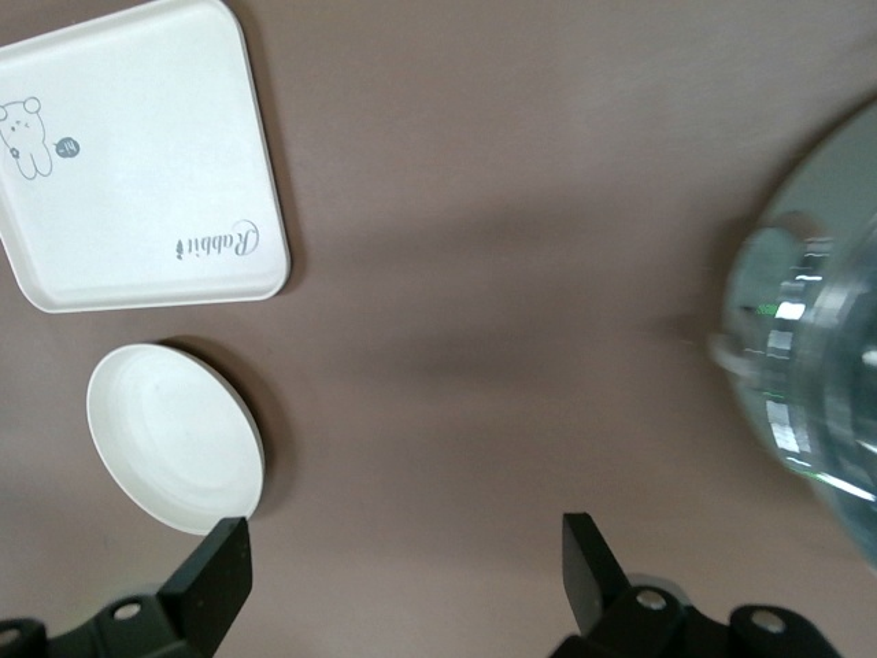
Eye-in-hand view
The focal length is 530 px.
Operator: My fingers vs the plate seen at (174, 432): how far apart, left to right?
Robot: left 24.6 cm
Operator: Does the hand have to go higher or lower in its camera image to point at the tray seen at (139, 199)?
Robot: up
Operator: How far left or right of the fingertips is the tray seen at (139, 199)?
Robot: left 24.0 cm
Operator: How far must the end effector move forward until its tips are level with the tray seen at (139, 199)?
Robot: 29.7 cm
